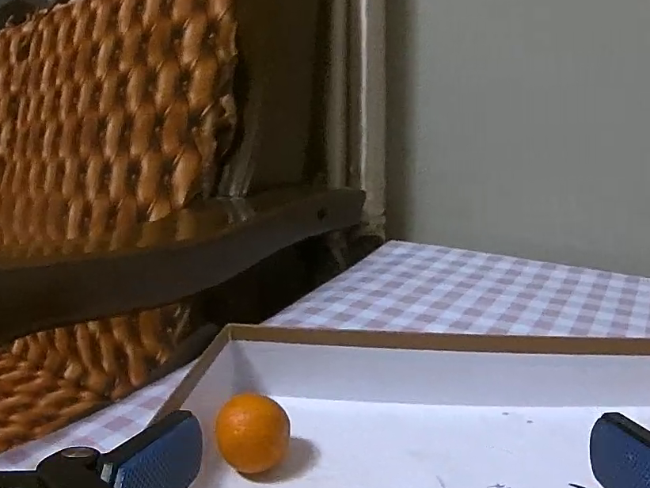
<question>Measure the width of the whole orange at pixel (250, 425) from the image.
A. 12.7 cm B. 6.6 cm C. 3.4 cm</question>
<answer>C. 3.4 cm</answer>
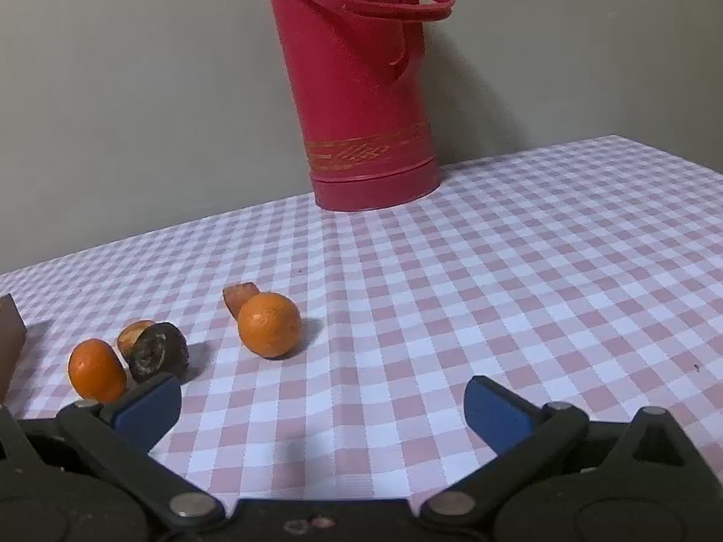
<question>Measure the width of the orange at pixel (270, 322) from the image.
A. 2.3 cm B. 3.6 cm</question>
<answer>B. 3.6 cm</answer>
